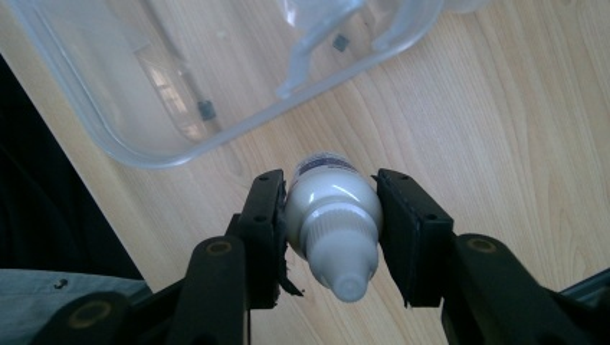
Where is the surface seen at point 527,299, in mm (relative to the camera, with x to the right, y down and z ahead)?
(37, 21, 52)

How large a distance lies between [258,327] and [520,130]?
28.3cm

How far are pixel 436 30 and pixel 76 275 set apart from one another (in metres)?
0.411

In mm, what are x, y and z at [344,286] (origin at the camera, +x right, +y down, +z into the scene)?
(9, 25, 67)

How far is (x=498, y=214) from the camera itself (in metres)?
0.274

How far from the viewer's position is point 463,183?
26.8 cm

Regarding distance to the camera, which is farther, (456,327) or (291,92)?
(291,92)

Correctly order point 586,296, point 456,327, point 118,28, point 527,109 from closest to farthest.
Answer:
1. point 456,327
2. point 118,28
3. point 527,109
4. point 586,296

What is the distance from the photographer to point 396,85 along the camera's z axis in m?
0.254

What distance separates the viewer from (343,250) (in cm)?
7.0

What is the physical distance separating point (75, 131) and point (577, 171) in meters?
0.423

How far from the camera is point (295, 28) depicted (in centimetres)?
24.3

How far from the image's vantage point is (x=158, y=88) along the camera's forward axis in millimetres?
245

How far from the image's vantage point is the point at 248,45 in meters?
0.243

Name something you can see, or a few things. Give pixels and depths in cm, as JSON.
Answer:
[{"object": "bench", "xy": [466, 114], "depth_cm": 26.0}, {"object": "small white plastic bottle", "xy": [331, 216], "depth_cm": 7.7}]

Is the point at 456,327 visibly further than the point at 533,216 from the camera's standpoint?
No

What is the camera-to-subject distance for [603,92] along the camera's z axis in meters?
0.263
